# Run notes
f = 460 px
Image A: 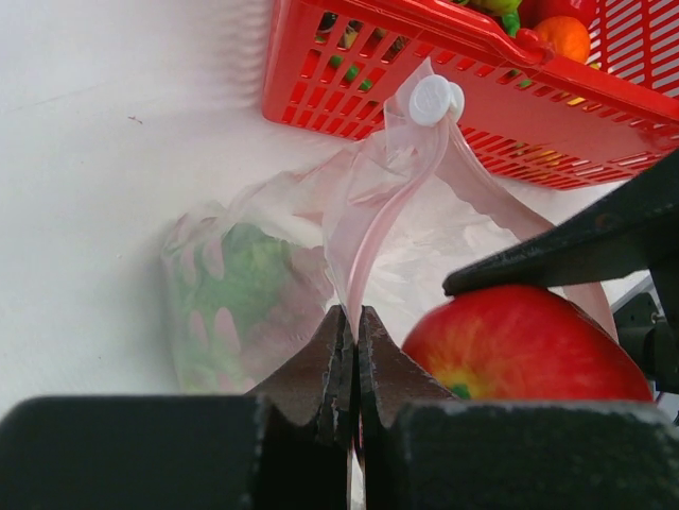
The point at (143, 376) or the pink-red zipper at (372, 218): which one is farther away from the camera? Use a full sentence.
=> Between the point at (143, 376) and the pink-red zipper at (372, 218), the object deeper in the scene is the point at (143, 376).
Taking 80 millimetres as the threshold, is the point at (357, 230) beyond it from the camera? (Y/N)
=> Y
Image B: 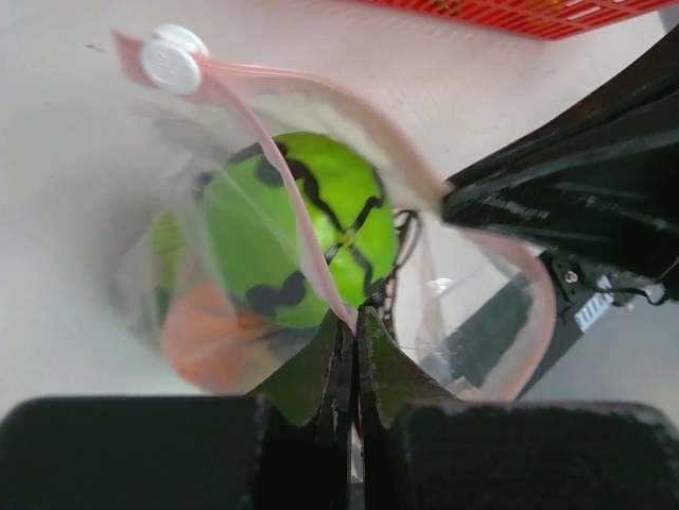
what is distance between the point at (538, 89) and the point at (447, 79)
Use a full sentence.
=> The real-world distance between the point at (538, 89) and the point at (447, 79) is approximately 126 millimetres.
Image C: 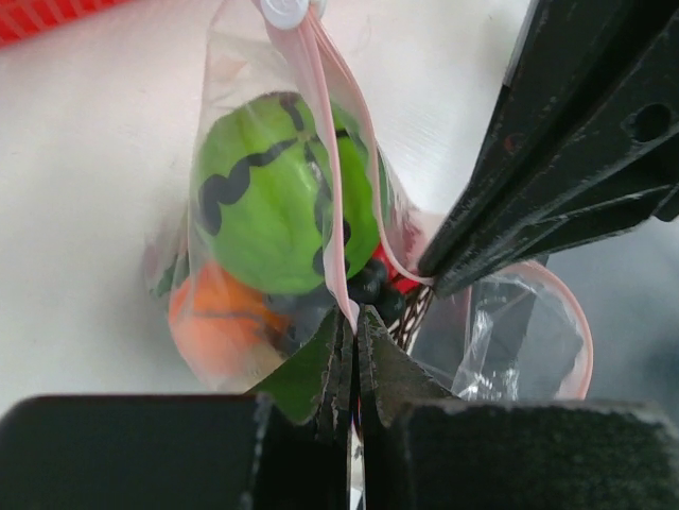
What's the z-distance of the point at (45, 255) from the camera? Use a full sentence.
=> In camera coordinates, the point at (45, 255) has a depth of 355 millimetres.
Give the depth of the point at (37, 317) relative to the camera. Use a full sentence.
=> Relative to the camera, the point at (37, 317) sits at a depth of 352 millimetres.
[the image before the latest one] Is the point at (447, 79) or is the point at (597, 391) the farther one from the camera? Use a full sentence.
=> Comparing the point at (597, 391) and the point at (447, 79), the more distant object is the point at (597, 391).
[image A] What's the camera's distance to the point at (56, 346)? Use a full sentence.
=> Seen from the camera, the point at (56, 346) lies at a depth of 369 millimetres.
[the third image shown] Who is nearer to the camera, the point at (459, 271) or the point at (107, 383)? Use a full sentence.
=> Between the point at (459, 271) and the point at (107, 383), the one that comes first in depth is the point at (459, 271).
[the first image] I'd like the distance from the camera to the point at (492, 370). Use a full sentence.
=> Along the camera's viewing axis, the point at (492, 370) is 129 millimetres out.
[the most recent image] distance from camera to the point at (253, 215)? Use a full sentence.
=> Relative to the camera, the point at (253, 215) sits at a depth of 168 millimetres.
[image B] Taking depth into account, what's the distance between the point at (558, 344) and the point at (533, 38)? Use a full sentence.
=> The Euclidean distance from the point at (558, 344) to the point at (533, 38) measures 367 millimetres.
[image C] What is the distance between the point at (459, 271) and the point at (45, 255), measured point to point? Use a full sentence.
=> The Euclidean distance from the point at (459, 271) to the point at (45, 255) measures 330 millimetres.
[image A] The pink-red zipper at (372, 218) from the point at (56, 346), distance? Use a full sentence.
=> The distance from the pink-red zipper at (372, 218) to the point at (56, 346) is 328 millimetres.
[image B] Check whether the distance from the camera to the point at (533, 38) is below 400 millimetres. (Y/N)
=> N
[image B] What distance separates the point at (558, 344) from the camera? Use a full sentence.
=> Relative to the camera, the point at (558, 344) sits at a depth of 566 millimetres.
